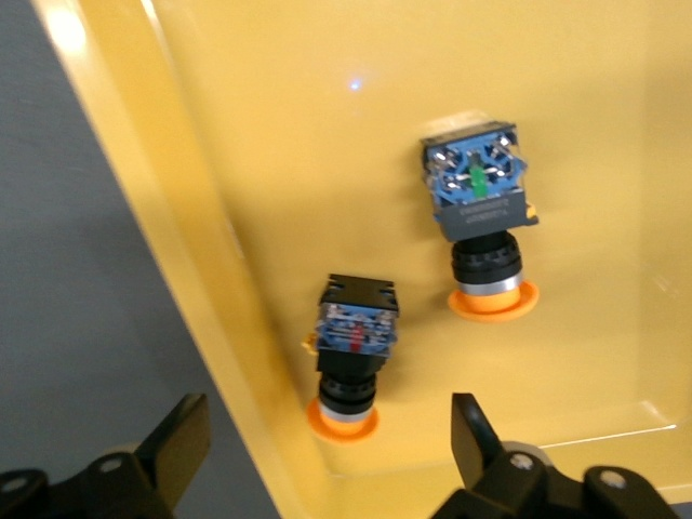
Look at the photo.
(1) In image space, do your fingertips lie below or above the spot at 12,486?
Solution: above
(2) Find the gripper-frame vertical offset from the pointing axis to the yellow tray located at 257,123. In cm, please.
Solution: 11.6 up
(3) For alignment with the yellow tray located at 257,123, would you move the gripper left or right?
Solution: left
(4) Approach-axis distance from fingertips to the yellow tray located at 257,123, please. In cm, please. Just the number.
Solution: 2.8
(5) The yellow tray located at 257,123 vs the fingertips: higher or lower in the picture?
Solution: higher
